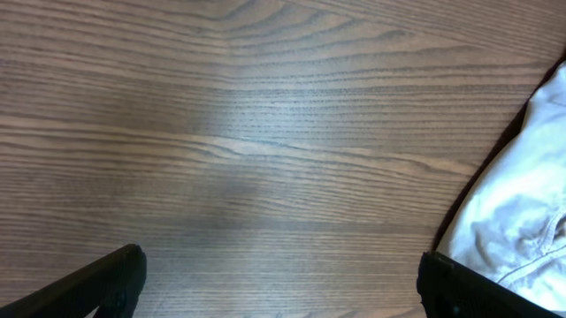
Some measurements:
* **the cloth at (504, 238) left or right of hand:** right
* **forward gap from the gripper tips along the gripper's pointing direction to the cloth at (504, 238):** 16.7 cm
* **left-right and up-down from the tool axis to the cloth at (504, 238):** 23.8 cm to the right, 13.9 cm down
